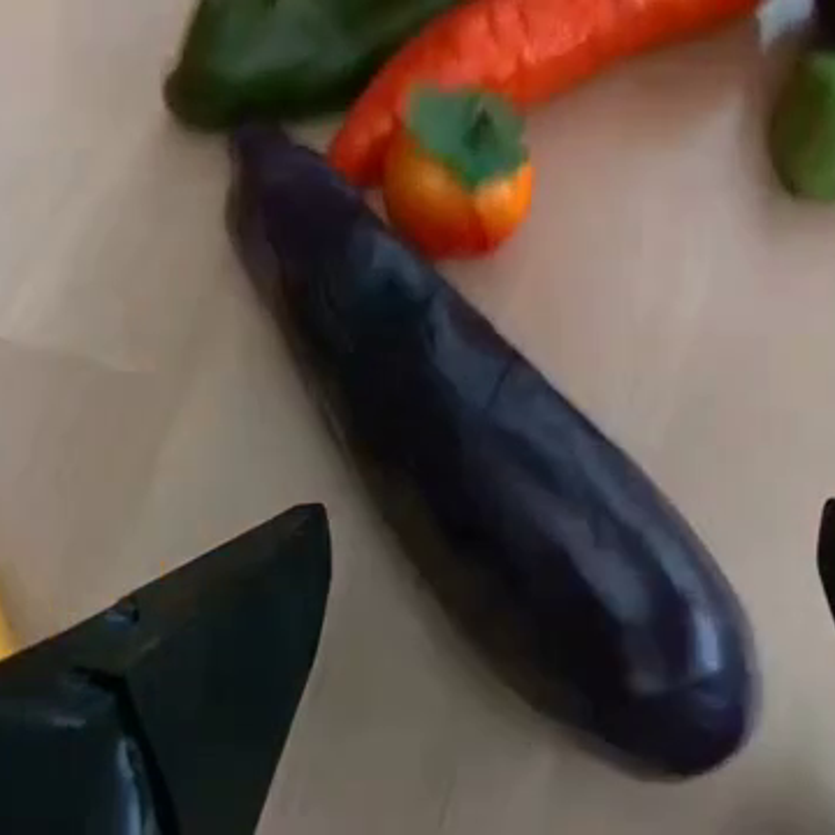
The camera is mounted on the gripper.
Image-space vertical direction needed to move the purple eggplant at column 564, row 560 onto the orange carrot: up or down? Answer: Up
Would advancing the gripper 20 centimeters along its pointing direction carry the fingertips beyond the point level with the orange carrot? Yes or no? Answer: Yes
